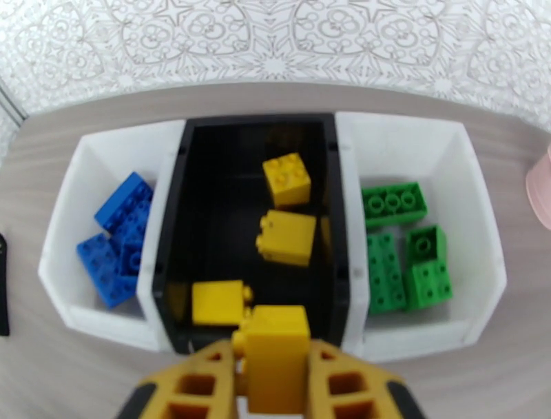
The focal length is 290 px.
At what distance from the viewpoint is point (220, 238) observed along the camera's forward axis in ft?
0.838

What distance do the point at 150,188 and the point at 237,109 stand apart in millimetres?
137

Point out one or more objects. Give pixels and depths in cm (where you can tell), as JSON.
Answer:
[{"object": "blocky yellow brick", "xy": [273, 349], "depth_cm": 7.7}, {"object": "pink cup", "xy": [540, 193]}, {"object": "black bin", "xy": [255, 123], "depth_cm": 21.4}]

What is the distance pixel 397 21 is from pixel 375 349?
34.2 cm

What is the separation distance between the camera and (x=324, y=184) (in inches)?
8.09

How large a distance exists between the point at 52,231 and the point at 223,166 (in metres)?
0.172

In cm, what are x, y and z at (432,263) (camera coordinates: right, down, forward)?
(12.2, 4.0, 19.1)

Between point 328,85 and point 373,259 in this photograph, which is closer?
point 373,259

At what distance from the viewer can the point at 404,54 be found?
299 millimetres

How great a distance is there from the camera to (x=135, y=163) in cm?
26.3

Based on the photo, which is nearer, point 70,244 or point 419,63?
point 70,244

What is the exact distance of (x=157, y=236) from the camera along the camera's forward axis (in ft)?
0.590

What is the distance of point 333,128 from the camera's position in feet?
0.669

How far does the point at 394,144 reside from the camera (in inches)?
8.88

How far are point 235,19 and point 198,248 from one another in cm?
27.3

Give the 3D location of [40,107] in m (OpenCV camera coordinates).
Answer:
(-0.504, -0.226, 0.423)

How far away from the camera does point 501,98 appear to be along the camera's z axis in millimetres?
303

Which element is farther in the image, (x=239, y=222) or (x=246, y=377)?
(x=239, y=222)
